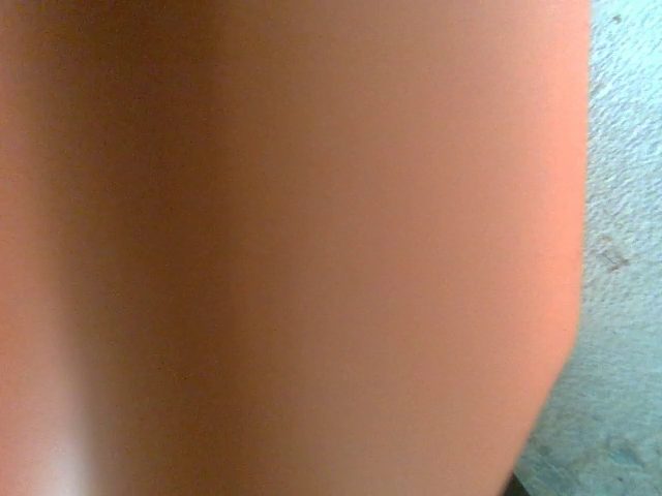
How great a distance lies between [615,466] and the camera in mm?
63

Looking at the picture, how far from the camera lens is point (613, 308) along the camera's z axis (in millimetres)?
61

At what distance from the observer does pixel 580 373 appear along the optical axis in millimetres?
65

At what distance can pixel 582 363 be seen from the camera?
64 mm

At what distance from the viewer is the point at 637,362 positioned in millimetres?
60

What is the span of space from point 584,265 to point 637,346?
0.045 ft

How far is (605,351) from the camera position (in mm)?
62

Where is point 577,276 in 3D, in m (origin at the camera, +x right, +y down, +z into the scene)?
(0.047, 0.006, 0.077)

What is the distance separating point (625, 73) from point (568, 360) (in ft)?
0.14

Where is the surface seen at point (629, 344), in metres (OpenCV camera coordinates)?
(0.045, 0.015, 0.060)

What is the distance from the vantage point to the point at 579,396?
0.07 m

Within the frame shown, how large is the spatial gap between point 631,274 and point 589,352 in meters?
0.01

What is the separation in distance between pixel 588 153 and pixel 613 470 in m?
0.05

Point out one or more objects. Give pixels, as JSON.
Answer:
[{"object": "paper", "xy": [310, 248]}]

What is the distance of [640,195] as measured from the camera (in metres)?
0.06
